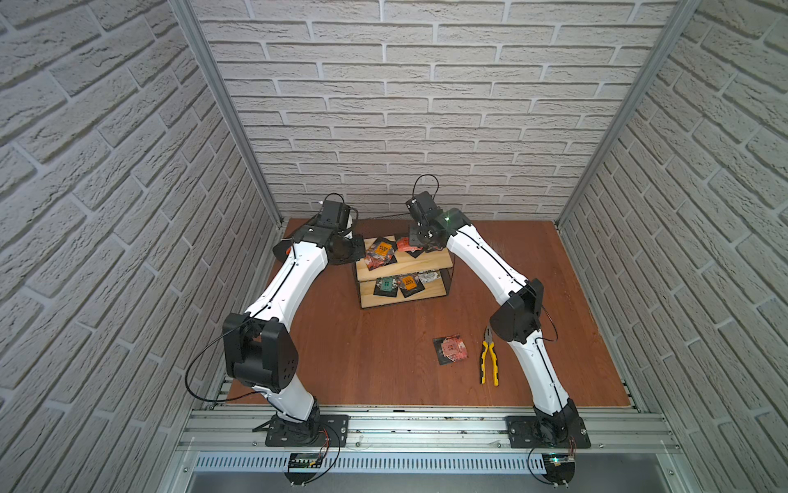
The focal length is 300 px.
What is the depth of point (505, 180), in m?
1.126
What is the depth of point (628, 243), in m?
0.897
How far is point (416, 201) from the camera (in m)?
0.720
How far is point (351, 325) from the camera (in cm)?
94.2
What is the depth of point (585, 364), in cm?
86.6
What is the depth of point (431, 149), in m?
1.023
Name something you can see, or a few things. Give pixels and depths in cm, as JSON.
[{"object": "orange tea bag lower shelf", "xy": [409, 285], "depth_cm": 100.1}, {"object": "red tea bag", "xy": [372, 262], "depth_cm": 88.3}, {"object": "red tea bag", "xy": [450, 349], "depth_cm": 88.4}, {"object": "yellow black combination pliers", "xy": [488, 344], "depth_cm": 89.2}, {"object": "silver tea bag lower shelf", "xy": [425, 277], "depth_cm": 102.9}]
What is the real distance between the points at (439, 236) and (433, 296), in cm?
40.1
